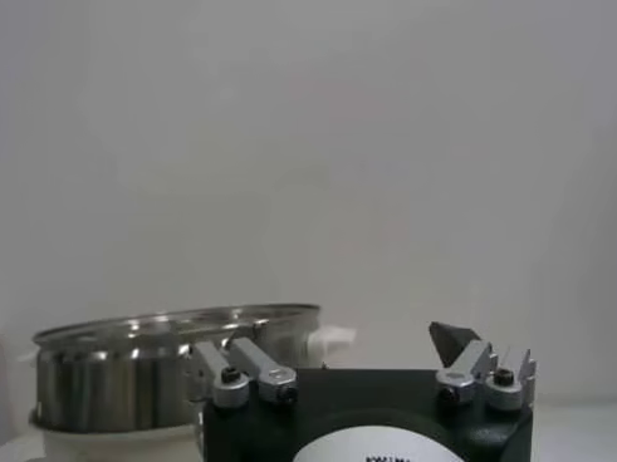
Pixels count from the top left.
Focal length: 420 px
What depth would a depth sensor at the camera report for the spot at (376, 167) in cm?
about 71.3 centimetres
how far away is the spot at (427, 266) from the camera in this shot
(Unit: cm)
about 68.6 centimetres
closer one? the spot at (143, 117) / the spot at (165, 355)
the spot at (165, 355)
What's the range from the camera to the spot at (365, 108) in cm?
about 72.3 centimetres
